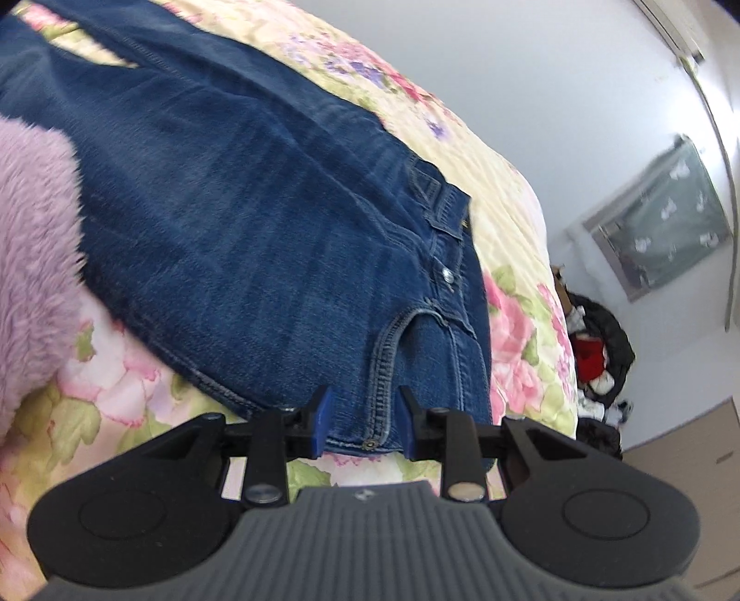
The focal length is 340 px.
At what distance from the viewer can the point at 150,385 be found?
138 millimetres

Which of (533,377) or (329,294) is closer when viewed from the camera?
(329,294)

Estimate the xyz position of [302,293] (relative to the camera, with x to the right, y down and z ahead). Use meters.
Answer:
(-0.040, -0.012, 0.218)

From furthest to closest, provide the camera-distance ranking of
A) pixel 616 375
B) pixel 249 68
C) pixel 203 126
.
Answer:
pixel 616 375 > pixel 249 68 > pixel 203 126

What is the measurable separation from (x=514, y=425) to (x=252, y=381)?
126mm

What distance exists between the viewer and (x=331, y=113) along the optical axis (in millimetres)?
384

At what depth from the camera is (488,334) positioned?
33.6 centimetres

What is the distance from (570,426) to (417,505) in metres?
0.430

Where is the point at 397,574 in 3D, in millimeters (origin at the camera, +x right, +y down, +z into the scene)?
(5, 37, 38)

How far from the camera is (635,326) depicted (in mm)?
2114

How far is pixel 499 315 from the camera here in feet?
1.303

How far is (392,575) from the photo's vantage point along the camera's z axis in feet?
0.126

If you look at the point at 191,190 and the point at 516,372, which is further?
the point at 516,372

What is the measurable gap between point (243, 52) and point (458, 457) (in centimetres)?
54.1

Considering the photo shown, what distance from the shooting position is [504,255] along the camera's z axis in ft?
1.555

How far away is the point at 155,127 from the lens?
0.662 feet

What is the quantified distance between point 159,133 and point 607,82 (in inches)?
86.10

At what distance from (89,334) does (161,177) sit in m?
0.123

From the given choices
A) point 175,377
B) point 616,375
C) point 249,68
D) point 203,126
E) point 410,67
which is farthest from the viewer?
point 616,375

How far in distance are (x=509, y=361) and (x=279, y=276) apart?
0.273 metres

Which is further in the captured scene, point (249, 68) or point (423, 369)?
point (249, 68)

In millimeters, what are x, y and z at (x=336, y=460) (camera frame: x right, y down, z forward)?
(-17, 86, 190)

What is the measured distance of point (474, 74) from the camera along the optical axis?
1522mm
